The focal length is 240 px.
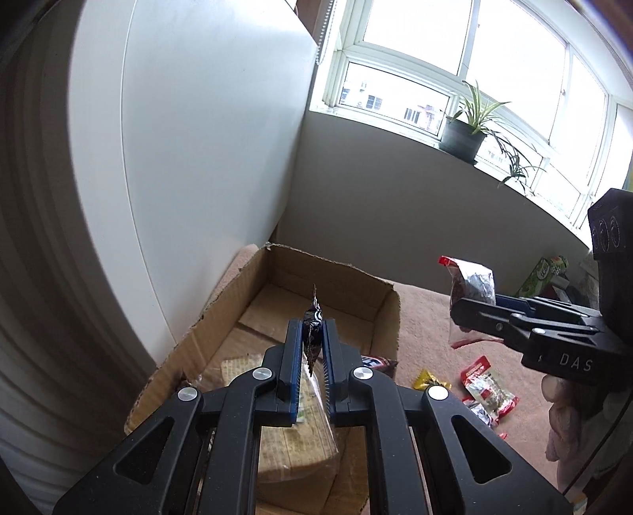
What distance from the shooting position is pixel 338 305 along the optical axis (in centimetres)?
29.8

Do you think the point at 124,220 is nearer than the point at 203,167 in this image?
Yes

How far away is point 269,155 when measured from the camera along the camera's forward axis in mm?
408

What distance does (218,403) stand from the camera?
2.63 inches

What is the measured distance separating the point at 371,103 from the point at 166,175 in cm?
135.8

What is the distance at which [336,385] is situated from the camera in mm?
76

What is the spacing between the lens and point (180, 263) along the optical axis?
8.00 inches

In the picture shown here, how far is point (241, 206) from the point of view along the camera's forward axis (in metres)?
0.34

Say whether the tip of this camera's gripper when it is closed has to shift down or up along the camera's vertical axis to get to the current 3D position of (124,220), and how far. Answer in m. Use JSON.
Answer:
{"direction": "up", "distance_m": 0.059}

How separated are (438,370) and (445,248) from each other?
0.63m

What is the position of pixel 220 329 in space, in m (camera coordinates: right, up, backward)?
(-0.090, -0.064, -0.222)

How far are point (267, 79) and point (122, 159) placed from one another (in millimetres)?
262

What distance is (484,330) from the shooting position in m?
0.11

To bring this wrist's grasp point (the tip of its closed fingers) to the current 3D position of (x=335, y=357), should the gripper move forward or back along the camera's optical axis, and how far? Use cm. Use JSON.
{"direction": "back", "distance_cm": 4.2}

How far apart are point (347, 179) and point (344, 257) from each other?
0.919 feet

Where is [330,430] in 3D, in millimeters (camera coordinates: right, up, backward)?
(14, -128, -156)

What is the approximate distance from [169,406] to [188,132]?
7.14 inches

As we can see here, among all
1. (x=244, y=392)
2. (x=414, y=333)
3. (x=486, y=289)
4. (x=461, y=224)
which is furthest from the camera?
(x=461, y=224)

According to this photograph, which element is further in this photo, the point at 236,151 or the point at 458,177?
the point at 458,177

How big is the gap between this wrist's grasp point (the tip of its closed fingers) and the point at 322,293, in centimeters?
16.8

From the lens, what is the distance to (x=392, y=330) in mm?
231

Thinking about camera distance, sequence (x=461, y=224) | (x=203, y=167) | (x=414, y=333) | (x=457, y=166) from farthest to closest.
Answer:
(x=461, y=224) > (x=457, y=166) > (x=414, y=333) > (x=203, y=167)

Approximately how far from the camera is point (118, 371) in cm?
23.8

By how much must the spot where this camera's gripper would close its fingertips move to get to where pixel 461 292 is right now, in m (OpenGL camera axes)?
(0.102, 0.015, -0.014)

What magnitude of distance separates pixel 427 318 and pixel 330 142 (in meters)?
0.53

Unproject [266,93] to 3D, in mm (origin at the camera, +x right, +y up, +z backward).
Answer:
(-65, 241, -280)

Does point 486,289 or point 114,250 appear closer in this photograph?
point 114,250
